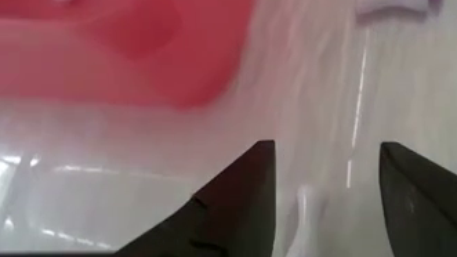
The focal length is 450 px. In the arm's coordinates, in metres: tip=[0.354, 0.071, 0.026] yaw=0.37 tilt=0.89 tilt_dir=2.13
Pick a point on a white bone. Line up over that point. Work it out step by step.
White bone: pixel (303, 228)
Where the gripper would land: (345, 194)
Gap right in the picture ≈ -0.014 m
Gap up in the picture ≈ -0.009 m
Picture right, in the arm's axes = (cos(yaw), sin(yaw)) = (cos(0.37), sin(0.37)) = (0.932, 0.362)
Picture up, in the arm's axes = (-sin(yaw), cos(yaw)) = (-0.362, 0.932)
Move = gap right · picture right + gap up · picture up = -0.014 · (0.932, 0.362) + (-0.009) · (-0.362, 0.932) = (-0.010, -0.013) m
New position = tip + move = (0.354, 0.071) + (-0.010, -0.013) = (0.344, 0.058) m
Length of the move = √((-0.010)² + (-0.013)²) = 0.016 m
Lined up before moving (within 0.02 m)? 0.016 < 0.02, so yes
